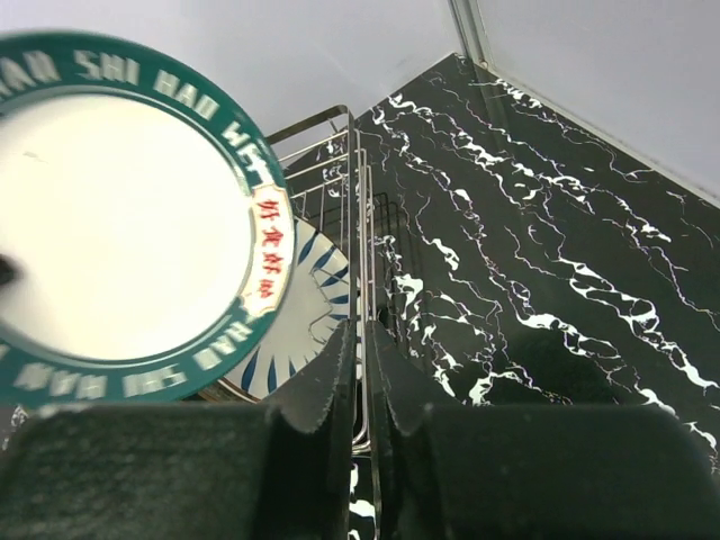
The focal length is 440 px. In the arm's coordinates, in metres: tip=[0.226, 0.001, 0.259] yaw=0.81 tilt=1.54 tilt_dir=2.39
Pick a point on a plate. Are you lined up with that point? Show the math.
Plate: pixel (149, 231)
Going straight down, the gripper lands at: (516, 486)
Gap right in the picture ≈ -0.133 m
Gap up in the picture ≈ 0.101 m
Picture right, in the arm's axes = (cos(yaw), sin(yaw)) = (cos(0.81), sin(0.81)) = (0.689, 0.724)
Picture up, in the arm's axes = (-sin(yaw), cos(yaw)) = (-0.724, 0.689)
Move = gap right × picture right + gap up × picture up = -0.133 × (0.689, 0.724) + 0.101 × (-0.724, 0.689) = (-0.165, -0.027) m
Goal = tip + move = (0.226, 0.001) + (-0.165, -0.027) = (0.061, -0.026) m
Distance to move = √((-0.165)² + (-0.027)²) = 0.167 m
Lined up (within 0.02 m)? 0.167 ≥ 0.02, so no
